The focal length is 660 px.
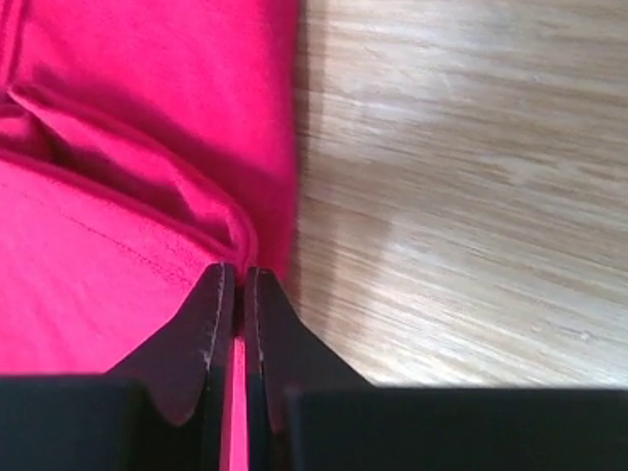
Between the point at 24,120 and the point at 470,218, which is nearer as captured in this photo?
the point at 470,218

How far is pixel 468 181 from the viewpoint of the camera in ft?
0.449

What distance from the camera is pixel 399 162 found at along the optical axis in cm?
14.4

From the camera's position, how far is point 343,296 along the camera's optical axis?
0.175 meters

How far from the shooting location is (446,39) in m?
0.124

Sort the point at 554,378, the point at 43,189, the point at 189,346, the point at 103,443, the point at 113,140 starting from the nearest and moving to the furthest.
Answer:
the point at 103,443
the point at 189,346
the point at 554,378
the point at 113,140
the point at 43,189

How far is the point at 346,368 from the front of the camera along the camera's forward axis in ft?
0.289

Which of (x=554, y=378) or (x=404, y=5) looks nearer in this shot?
(x=404, y=5)

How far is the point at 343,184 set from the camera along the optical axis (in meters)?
0.156

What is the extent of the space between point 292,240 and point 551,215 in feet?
0.224

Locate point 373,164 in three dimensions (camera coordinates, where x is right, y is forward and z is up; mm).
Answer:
(13, 148, 16)

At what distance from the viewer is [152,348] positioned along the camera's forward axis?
3.64 inches

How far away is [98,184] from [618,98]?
0.133 meters

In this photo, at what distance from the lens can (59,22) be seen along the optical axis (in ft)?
0.577

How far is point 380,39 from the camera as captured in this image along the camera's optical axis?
13.2 cm

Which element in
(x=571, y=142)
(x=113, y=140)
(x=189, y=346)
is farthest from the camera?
(x=113, y=140)

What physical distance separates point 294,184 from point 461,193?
4.1cm

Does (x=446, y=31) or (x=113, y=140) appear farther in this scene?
(x=113, y=140)

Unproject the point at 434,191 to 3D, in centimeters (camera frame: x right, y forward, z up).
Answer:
(2.5, 14.3, 0.9)

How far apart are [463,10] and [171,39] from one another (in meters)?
0.071

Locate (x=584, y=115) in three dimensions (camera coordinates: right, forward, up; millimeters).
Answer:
(46, 117, 21)

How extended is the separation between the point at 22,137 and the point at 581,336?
16.2 cm

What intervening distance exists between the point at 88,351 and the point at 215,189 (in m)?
0.113
